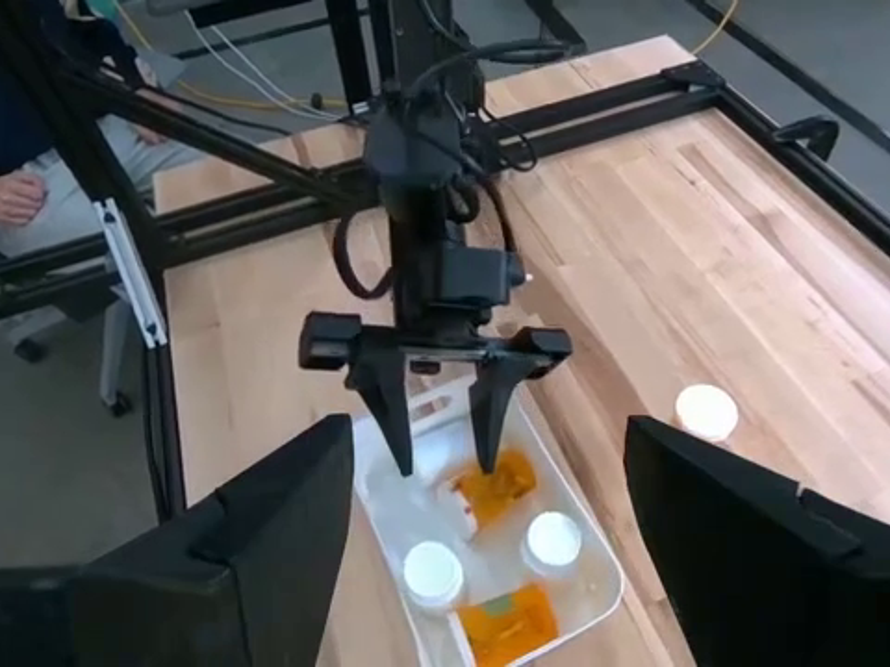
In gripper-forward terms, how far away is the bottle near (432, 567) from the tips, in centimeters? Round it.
Close to 22cm.

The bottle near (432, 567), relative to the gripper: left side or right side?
Hmm, left.

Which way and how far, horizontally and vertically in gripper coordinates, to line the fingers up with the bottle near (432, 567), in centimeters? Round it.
Go 2cm to the left and 23cm down.

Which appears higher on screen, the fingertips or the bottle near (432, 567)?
The fingertips are higher in the photo.

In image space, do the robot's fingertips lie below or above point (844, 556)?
The robot's fingertips appear above point (844, 556) in the photo.

